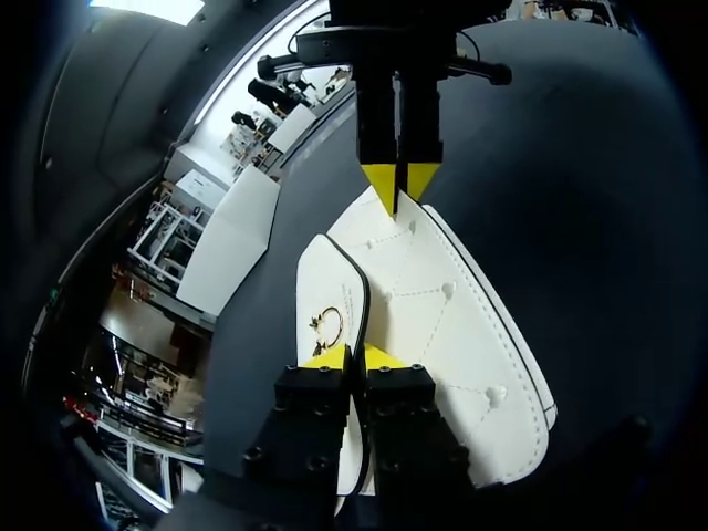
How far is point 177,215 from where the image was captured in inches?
141.59

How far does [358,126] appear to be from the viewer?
4.72 inches

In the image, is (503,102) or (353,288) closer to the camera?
(353,288)

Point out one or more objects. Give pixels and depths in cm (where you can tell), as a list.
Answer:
- small gold ring clasp (329, 322)
- bag (444, 320): 9.5 cm

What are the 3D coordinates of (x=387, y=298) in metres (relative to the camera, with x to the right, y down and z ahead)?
(0.019, 0.019, 0.128)

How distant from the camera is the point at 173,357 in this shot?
299.6cm

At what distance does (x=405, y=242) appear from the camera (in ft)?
0.427

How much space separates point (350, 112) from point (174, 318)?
10.919 ft

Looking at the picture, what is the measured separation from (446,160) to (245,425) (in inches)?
16.70

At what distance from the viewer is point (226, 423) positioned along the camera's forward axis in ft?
0.951

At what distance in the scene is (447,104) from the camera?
0.274 metres

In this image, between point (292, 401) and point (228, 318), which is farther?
point (228, 318)

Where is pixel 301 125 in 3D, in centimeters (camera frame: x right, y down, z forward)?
(-34.8, -92.6, 134.6)

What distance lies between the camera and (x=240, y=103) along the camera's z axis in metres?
4.091

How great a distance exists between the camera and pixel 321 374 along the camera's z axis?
0.084m

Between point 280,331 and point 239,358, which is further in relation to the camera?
point 239,358

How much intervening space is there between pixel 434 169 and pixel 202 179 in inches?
238.65

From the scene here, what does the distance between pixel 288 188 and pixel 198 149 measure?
6.057 metres
